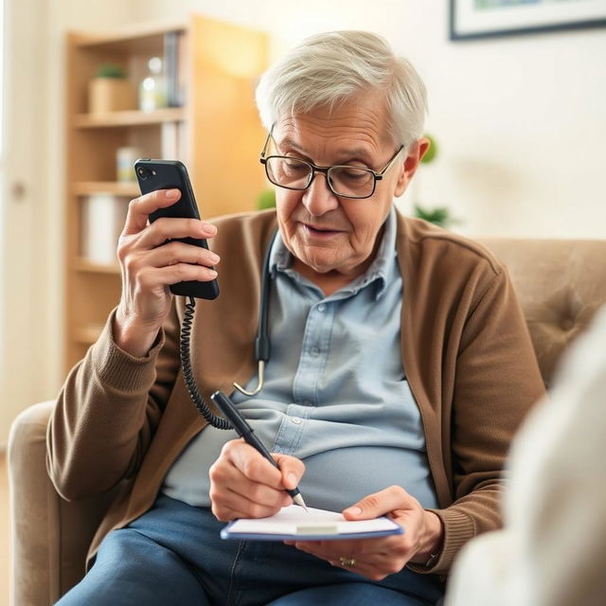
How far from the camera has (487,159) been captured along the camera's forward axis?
2986 millimetres

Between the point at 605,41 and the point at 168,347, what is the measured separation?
6.63ft

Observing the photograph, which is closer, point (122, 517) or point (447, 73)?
point (122, 517)

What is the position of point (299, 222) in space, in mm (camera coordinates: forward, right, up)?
(1390, -6, 135)

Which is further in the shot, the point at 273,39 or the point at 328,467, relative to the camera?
the point at 273,39

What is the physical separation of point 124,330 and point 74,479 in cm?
27

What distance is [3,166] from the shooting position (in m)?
3.56

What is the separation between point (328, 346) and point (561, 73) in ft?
6.14

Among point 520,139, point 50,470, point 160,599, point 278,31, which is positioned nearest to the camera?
point 160,599

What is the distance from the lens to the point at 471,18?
2.97 meters

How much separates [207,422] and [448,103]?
2073mm

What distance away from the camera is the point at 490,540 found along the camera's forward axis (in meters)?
0.58

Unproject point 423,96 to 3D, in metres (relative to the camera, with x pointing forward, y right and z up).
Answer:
(1.41, 0.21, 0.35)

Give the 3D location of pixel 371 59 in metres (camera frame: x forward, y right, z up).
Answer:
(1.33, 0.11, 0.40)

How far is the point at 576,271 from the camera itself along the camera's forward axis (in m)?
1.57

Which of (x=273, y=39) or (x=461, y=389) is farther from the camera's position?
(x=273, y=39)

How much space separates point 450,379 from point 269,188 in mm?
2265

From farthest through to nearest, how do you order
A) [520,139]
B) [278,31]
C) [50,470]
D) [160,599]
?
[278,31], [520,139], [50,470], [160,599]

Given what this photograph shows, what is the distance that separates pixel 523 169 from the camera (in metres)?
2.91

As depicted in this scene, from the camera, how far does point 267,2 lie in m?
3.52

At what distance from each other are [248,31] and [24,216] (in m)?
1.28

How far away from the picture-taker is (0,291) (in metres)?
3.56

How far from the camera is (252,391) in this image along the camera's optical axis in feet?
4.47
